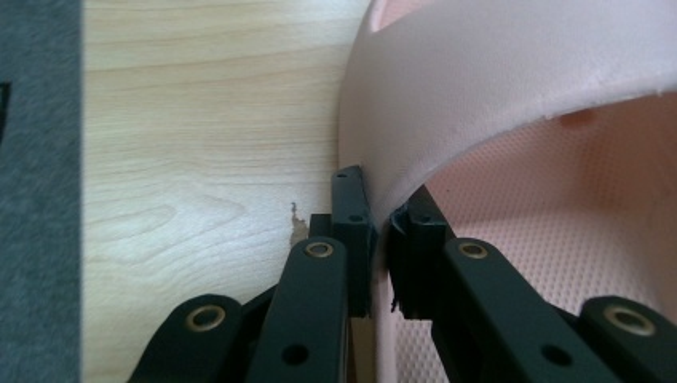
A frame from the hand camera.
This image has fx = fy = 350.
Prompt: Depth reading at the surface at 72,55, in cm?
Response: 79.0 cm.

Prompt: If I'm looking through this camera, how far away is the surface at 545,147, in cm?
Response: 16.9 cm.

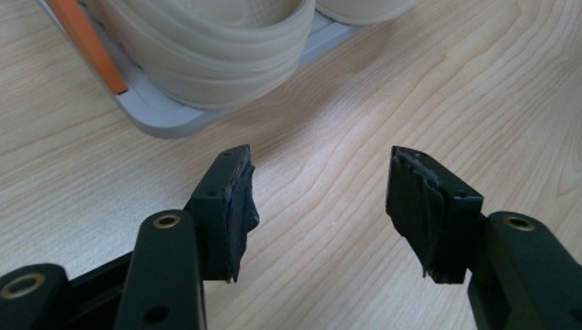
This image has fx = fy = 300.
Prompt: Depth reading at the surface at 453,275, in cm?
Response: 7.9 cm.

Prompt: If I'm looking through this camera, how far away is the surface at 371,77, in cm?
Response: 20.6 cm.

